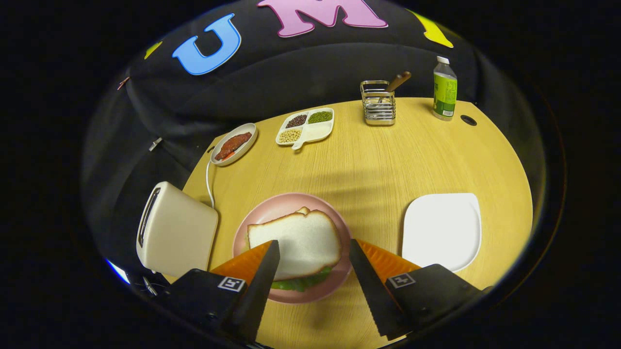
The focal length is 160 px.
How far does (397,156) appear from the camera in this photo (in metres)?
0.284

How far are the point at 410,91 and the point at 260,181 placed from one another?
62.9 centimetres

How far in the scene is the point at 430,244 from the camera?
0.163 meters

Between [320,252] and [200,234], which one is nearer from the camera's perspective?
[320,252]

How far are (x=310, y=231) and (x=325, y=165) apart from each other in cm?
17.0

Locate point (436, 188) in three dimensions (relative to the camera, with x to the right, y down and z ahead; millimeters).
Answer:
(207, 14, 213)

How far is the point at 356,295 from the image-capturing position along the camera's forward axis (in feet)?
0.507

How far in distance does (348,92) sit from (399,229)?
53.5cm

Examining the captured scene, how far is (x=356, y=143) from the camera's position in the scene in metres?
0.344

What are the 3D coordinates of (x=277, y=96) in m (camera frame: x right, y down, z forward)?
(-0.146, -0.373, 0.522)

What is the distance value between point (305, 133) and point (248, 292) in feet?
1.343

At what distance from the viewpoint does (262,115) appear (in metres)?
0.605

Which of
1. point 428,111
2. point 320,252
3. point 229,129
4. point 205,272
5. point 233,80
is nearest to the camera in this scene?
point 205,272

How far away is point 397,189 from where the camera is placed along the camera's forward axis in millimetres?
242

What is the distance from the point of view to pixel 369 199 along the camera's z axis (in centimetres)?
25.0

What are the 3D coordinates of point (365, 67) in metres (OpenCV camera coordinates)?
(0.170, -0.439, 0.383)

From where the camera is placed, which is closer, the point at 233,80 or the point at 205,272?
the point at 205,272

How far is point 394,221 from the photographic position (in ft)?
0.696

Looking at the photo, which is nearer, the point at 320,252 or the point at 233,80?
the point at 320,252

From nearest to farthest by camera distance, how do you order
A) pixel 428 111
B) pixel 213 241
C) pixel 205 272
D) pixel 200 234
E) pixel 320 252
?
pixel 205 272, pixel 320 252, pixel 200 234, pixel 213 241, pixel 428 111

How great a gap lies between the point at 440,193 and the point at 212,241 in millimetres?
462

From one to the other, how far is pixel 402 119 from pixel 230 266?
471 millimetres

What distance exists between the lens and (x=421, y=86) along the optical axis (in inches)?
15.41
